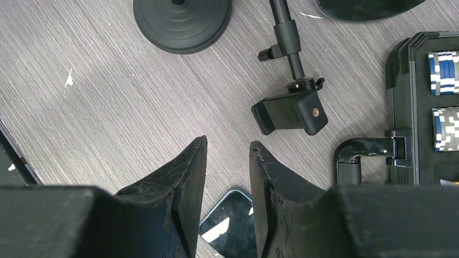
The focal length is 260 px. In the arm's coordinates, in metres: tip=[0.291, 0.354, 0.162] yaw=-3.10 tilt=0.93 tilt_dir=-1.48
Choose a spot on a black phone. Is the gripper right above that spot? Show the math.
Black phone: at (227, 226)
Going straight down, the gripper lands at: (236, 136)
Offset right in the picture ~ -0.009 m
Offset up in the picture ~ -0.102 m
Picture right, in the arm's axes = (cos(yaw), sin(yaw)) = (cos(-3.10), sin(-3.10)) = (-0.999, -0.042)
Picture up, in the arm's axes = (-sin(yaw), cos(yaw)) = (0.042, -0.999)
Move = offset right * picture right + offset up * picture up = -0.009 * (-0.999, -0.042) + (-0.102) * (0.042, -0.999) = (0.005, 0.102) m
Goal = tip + move = (0.291, 0.354) + (0.005, 0.102) = (0.296, 0.456) m
Distance to move = sqrt(0.005**2 + 0.102**2) = 0.102 m
Lined up (within 0.02 m)? 0.102 >= 0.02, so no
